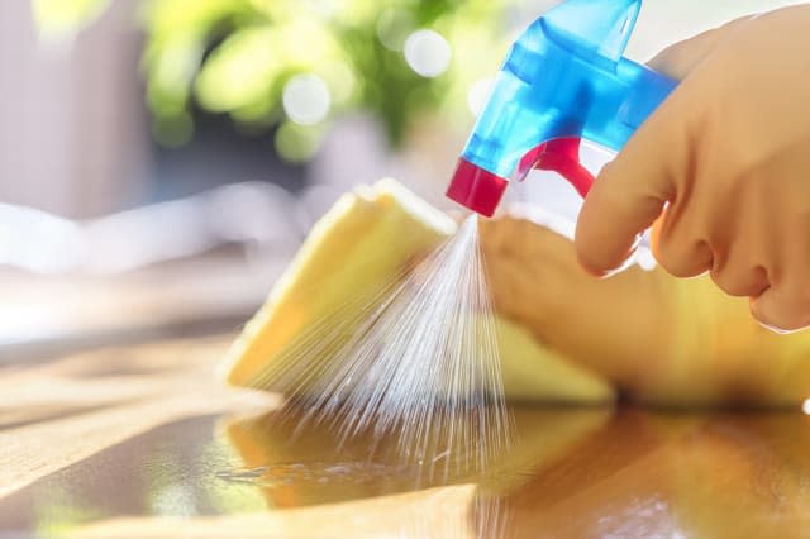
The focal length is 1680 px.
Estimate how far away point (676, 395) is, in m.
0.699
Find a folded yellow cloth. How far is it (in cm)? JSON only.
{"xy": [352, 294], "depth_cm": 69.1}
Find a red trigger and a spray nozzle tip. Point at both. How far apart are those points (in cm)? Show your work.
Red trigger: pixel (558, 162), depth: about 59.9 cm
Spray nozzle tip: pixel (476, 187), depth: about 59.7 cm
Difference across the image: about 3.1 cm
Depth difference = 59.9 - 59.7 = 0.2 cm
Total distance = sqrt(difference across the image^2 + depth difference^2) = sqrt(3.1^2 + 0.2^2) = 3.1 cm
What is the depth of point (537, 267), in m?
0.708
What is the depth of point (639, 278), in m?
0.703
